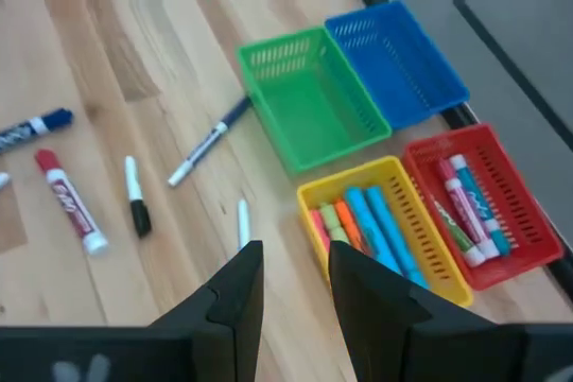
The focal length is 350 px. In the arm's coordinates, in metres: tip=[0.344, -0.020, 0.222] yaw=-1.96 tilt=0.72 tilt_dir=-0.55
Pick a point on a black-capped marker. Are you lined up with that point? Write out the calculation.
Black-capped marker: at (136, 198)
Going straight down, the gripper lands at: (239, 295)
Gap right in the picture ≈ -0.105 m
Gap up in the picture ≈ 0.090 m
Picture right, in the arm's axes = (cos(yaw), sin(yaw)) = (cos(-1.96), sin(-1.96)) = (-0.379, -0.925)
Picture up, in the arm's axes = (-sin(yaw), cos(yaw)) = (0.925, -0.379)
Move = gap right × picture right + gap up × picture up = -0.105 × (-0.379, -0.925) + 0.090 × (0.925, -0.379) = (0.123, 0.063) m
New position = tip + move = (0.344, -0.020) + (0.123, 0.063) = (0.467, 0.043) m
Distance to move = √(0.123² + 0.063²) = 0.138 m
Lined up (within 0.02 m)? 0.138 ≥ 0.02, so no
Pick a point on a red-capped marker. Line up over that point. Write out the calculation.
Red-capped marker: at (72, 208)
Going straight down, the gripper lands at: (239, 295)
Gap right in the picture ≈ -0.160 m
Gap up in the picture ≈ 0.075 m
Picture right, in the arm's axes = (cos(yaw), sin(yaw)) = (cos(-1.96), sin(-1.96)) = (-0.379, -0.925)
Picture up, in the arm's axes = (-sin(yaw), cos(yaw)) = (0.925, -0.379)
Move = gap right × picture right + gap up × picture up = -0.160 × (-0.379, -0.925) + 0.075 × (0.925, -0.379) = (0.130, 0.120) m
New position = tip + move = (0.344, -0.020) + (0.130, 0.120) = (0.474, 0.100) m
Distance to move = √(0.130² + 0.120²) = 0.177 m
Lined up already (within 0.02 m)? 0.177 ≥ 0.02, so no
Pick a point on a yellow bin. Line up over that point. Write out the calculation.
Yellow bin: at (368, 227)
Going straight down, the gripper lands at: (239, 295)
Gap right in the picture ≈ 0.122 m
Gap up in the picture ≈ 0.064 m
Picture right, in the arm's axes = (cos(yaw), sin(yaw)) = (cos(-1.96), sin(-1.96)) = (-0.379, -0.925)
Picture up, in the arm's axes = (-sin(yaw), cos(yaw)) = (0.925, -0.379)
Move = gap right × picture right + gap up × picture up = 0.122 × (-0.379, -0.925) + 0.064 × (0.925, -0.379) = (0.013, -0.137) m
New position = tip + move = (0.344, -0.020) + (0.013, -0.137) = (0.357, -0.157) m
Distance to move = √(0.013² + (-0.137)²) = 0.138 m
Lined up already (within 0.02 m)? 0.138 ≥ 0.02, so no
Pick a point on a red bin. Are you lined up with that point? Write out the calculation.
Red bin: at (464, 213)
Going straight down, the gripper lands at: (239, 295)
Gap right in the picture ≈ 0.245 m
Gap up in the picture ≈ 0.088 m
Picture right, in the arm's axes = (cos(yaw), sin(yaw)) = (cos(-1.96), sin(-1.96)) = (-0.379, -0.925)
Picture up, in the arm's axes = (-sin(yaw), cos(yaw)) = (0.925, -0.379)
Move = gap right × picture right + gap up × picture up = 0.245 × (-0.379, -0.925) + 0.088 × (0.925, -0.379) = (-0.011, -0.260) m
New position = tip + move = (0.344, -0.020) + (-0.011, -0.260) = (0.333, -0.280) m
Distance to move = √((-0.011)² + (-0.260)²) = 0.260 m
Lined up (within 0.02 m)? 0.260 ≥ 0.02, so no
